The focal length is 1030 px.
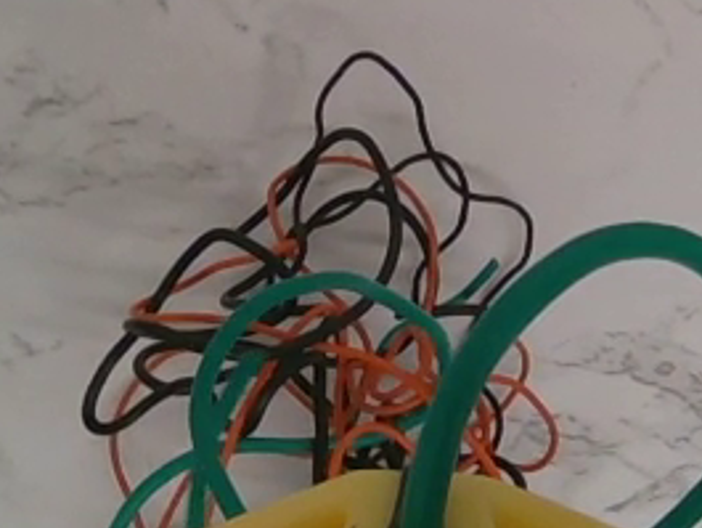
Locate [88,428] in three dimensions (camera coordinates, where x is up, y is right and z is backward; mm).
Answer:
(-39, -63, -254)

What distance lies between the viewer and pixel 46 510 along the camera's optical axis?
255 millimetres

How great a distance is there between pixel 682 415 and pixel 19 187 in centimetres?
18.5

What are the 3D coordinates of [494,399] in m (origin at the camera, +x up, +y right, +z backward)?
(-0.035, 0.038, -0.270)

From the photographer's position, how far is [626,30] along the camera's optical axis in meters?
0.293

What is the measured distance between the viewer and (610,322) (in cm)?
28.1

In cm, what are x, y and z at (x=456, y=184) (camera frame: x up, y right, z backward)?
(2.2, 2.9, -27.9)

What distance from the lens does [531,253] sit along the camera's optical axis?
0.920 feet

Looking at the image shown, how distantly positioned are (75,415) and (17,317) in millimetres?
28

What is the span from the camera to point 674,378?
28.2cm

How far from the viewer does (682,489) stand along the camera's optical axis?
27.8 cm

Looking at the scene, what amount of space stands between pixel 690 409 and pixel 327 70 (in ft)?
0.446

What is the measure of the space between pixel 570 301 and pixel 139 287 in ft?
0.375

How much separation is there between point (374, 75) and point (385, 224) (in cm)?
4.1

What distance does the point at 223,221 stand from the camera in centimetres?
26.9

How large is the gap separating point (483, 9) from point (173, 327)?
0.123 meters

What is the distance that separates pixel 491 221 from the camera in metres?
0.280

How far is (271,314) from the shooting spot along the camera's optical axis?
246 millimetres
